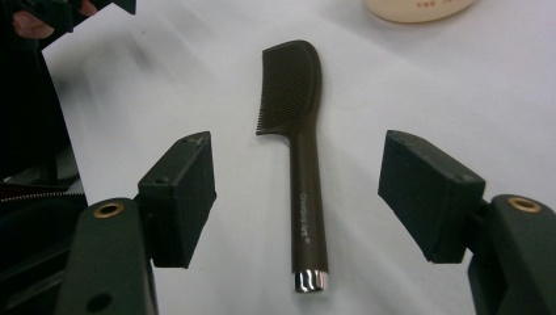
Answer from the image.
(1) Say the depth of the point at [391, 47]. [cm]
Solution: 22.1 cm
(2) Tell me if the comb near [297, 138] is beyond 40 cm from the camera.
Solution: no
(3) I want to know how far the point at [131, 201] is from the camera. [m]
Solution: 0.074 m
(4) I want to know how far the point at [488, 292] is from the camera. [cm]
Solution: 6.7 cm
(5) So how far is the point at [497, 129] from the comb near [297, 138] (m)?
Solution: 0.116 m
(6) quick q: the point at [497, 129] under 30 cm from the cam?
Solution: yes
